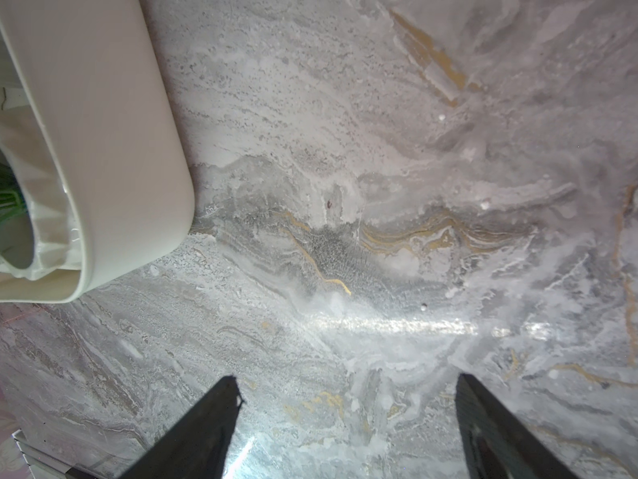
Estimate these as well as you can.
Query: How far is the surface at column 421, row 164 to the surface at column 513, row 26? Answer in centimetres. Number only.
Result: 6.2
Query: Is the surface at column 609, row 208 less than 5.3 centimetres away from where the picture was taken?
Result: no
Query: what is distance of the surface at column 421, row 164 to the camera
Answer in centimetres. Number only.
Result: 13.6
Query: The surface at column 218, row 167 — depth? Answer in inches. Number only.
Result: 7.7
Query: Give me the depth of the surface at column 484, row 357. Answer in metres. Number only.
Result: 0.147
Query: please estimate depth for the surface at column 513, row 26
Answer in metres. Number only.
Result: 0.105
